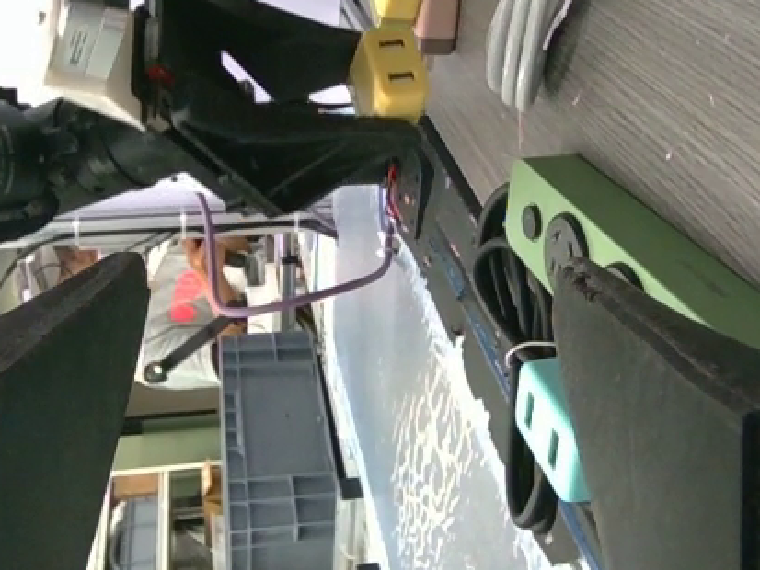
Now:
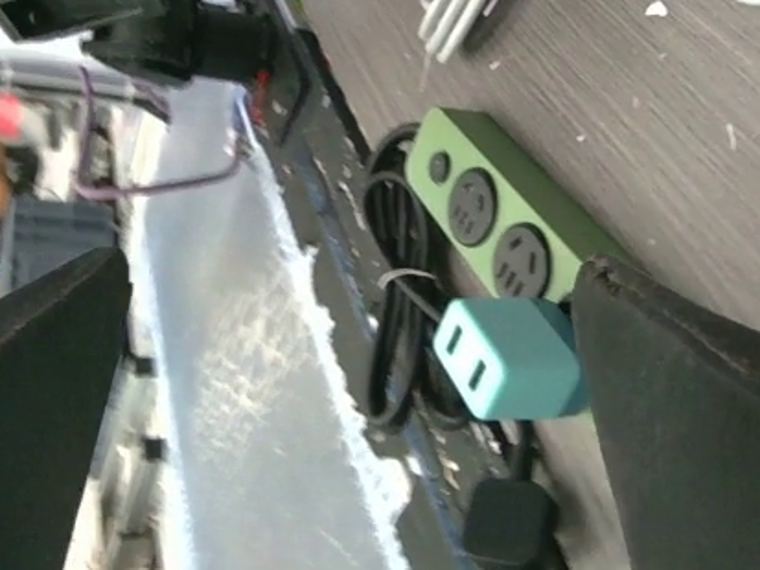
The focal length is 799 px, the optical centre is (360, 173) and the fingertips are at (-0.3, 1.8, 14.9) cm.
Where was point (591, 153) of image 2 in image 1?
[682, 169]
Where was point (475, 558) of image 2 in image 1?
out of view
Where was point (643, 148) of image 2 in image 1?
[730, 148]
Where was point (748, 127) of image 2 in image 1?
out of view
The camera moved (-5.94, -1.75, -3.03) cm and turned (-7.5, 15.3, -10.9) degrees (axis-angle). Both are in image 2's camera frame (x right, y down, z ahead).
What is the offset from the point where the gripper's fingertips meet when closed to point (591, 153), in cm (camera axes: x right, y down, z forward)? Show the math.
Match in image 1: (682, 169)
Lens distortion: small
Without the rotation = (682, 169) rotated by (7.5, -15.3, 10.9) degrees = (460, 105)
Parallax in x = 460 - 591 = -131 px
Pixels from centre = 460 - 360 = 100 px
Depth = (focal length * move right - pixels from centre * move ahead) / parallax = (799 * (-5.94) - 100 * (-3.03)) / (-131) = (-4746.06 - (-303)) / (-131) = -4443.06 / (-131) = 33.9 cm
Right of the camera = (x - centre x) * depth / focal length = (591 - 360) * 33.9 / 799 = 9.8 cm
Down from the camera = (y - centre y) * depth / focal length = (153 - 173) * 33.9 / 799 = -0.8 cm
From the fingertips = (right, down, depth) - fingertips = (9.8, -0.8, 33.9) - (-0.3, 1.8, 14.9) = (10.1, -2.6, 19.0) cm
If I closed now, would that point be between the fingertips? no
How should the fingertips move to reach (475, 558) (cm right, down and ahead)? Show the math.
Match in image 1: out of view, so can't triangulate
Estimated depth ≈ 32.3 cm
Right of the camera = (x - centre x) * depth / focal length = (475 - 360) * 32.3 / 799 = 4.6 cm
Down from the camera = (y - centre y) * depth / focal length = (558 - 173) * 32.3 / 799 = 15.6 cm
From the fingertips = (right, down, depth) - fingertips = (4.6, 15.6, 32.3) - (-0.3, 1.8, 14.9) = (4.9, 13.8, 17.4) cm
If I closed now, would that point be between the fingertips? no
